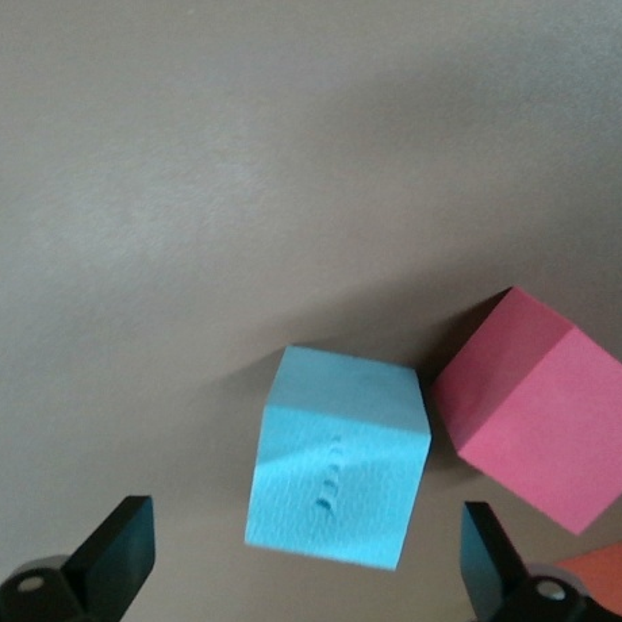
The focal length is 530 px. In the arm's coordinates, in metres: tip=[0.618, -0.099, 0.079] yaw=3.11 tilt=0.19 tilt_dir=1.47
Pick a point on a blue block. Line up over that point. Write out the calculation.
Blue block: at (344, 442)
Spot straight below the gripper: (312, 484)
Error right in the image ≈ 0.011 m
Error up in the image ≈ 0.017 m
Image right, in the arm's axes = (cos(yaw), sin(yaw)) = (cos(3.11), sin(3.11)) = (-1.000, 0.032)
Image up, in the arm's axes = (-sin(yaw), cos(yaw)) = (-0.032, -1.000)
Move = error right × image right + error up × image up = 0.011 × (-1.000, 0.032) + 0.017 × (-0.032, -1.000) = (-0.012, -0.017) m
New position = tip + move = (0.618, -0.099) + (-0.012, -0.017) = (0.606, -0.116) m
Distance to move = √((-0.012)² + (-0.017)²) = 0.021 m
Lined up already (within 0.02 m)? 0.021 ≥ 0.02, so no
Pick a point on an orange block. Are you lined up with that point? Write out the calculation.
Orange block: at (621, 573)
Spot straight below the gripper: (312, 484)
Error right in the image ≈ 0.145 m
Error up in the image ≈ -0.080 m
Image right, in the arm's axes = (cos(yaw), sin(yaw)) = (cos(3.11), sin(3.11)) = (-1.000, 0.032)
Image up, in the arm's axes = (-sin(yaw), cos(yaw)) = (-0.032, -1.000)
Move = error right × image right + error up × image up = 0.145 × (-1.000, 0.032) + (-0.080) × (-0.032, -1.000) = (-0.142, 0.085) m
New position = tip + move = (0.618, -0.099) + (-0.142, 0.085) = (0.476, -0.014) m
Distance to move = √((-0.142)² + 0.085²) = 0.165 m
Lined up (within 0.02 m)? 0.165 ≥ 0.02, so no
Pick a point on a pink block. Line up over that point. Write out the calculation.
Pink block: at (542, 411)
Spot straight below the gripper: (312, 484)
Error right in the image ≈ 0.081 m
Error up in the image ≈ 0.027 m
Image right, in the arm's axes = (cos(yaw), sin(yaw)) = (cos(3.11), sin(3.11)) = (-1.000, 0.032)
Image up, in the arm's axes = (-sin(yaw), cos(yaw)) = (-0.032, -1.000)
Move = error right × image right + error up × image up = 0.081 × (-1.000, 0.032) + 0.027 × (-0.032, -1.000) = (-0.082, -0.024) m
New position = tip + move = (0.618, -0.099) + (-0.082, -0.024) = (0.536, -0.123) m
Distance to move = √((-0.082)² + (-0.024)²) = 0.085 m
Lined up already (within 0.02 m)? 0.085 ≥ 0.02, so no
